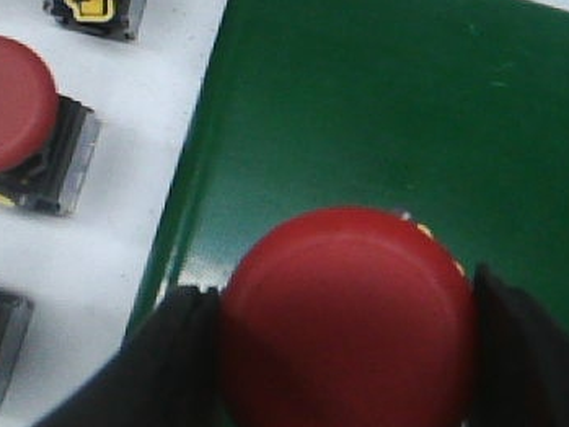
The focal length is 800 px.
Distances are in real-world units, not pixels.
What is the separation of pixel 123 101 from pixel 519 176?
14.7cm

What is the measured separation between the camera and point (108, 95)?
29.5cm

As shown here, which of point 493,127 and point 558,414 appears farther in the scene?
point 493,127

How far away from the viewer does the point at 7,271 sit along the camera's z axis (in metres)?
0.28

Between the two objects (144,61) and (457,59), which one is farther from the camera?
(144,61)

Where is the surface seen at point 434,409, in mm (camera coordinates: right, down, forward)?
(21, 28, 114)

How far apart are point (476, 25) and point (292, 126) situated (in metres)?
0.06

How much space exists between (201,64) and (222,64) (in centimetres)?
7.2

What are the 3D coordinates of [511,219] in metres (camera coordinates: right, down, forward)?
(0.064, 0.002, 0.222)

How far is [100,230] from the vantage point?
0.943 ft

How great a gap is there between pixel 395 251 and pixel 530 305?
0.02m

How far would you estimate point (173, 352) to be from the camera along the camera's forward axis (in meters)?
0.10

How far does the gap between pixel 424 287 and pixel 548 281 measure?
118 millimetres

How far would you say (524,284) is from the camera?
220 mm

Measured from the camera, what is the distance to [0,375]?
0.27 m

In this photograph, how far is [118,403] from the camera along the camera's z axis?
0.286 feet

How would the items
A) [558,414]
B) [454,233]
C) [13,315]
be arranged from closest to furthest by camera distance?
[558,414], [454,233], [13,315]

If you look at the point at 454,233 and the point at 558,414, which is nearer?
the point at 558,414

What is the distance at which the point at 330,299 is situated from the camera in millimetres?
116

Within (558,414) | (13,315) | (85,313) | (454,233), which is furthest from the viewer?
(85,313)

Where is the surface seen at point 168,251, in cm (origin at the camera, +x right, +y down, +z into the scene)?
(-3.1, 1.0, 21.8)

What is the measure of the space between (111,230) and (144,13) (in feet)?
0.27

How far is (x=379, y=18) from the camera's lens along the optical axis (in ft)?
0.75
